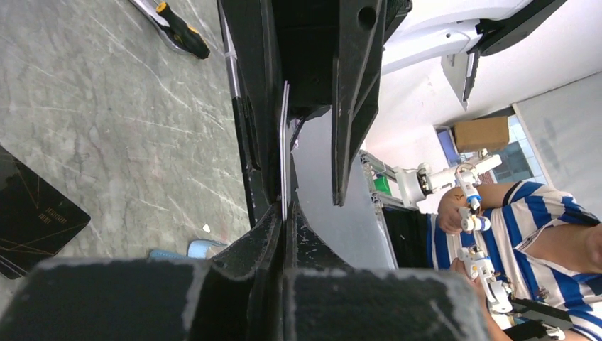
If the goal is to get the screwdriver @ (x=187, y=35) nearer the photo's vertical midline, should I tap its left or right side?

left

When rendering a z-buffer whose values increase with distance from the camera, which has the larger value, the screwdriver @ (x=187, y=35) or the black card @ (x=42, y=219)?

the screwdriver

Which direction, right or left, would a camera pan that heads toward the black card @ (x=42, y=219)?

left

With only the camera's flash as light, would the screwdriver @ (x=187, y=35) receive more flash light than the black card @ (x=42, y=219)?

no

Reading the picture like a line of English text, which of the black card @ (x=42, y=219) or the screwdriver @ (x=187, y=35) would you reach last?

the screwdriver

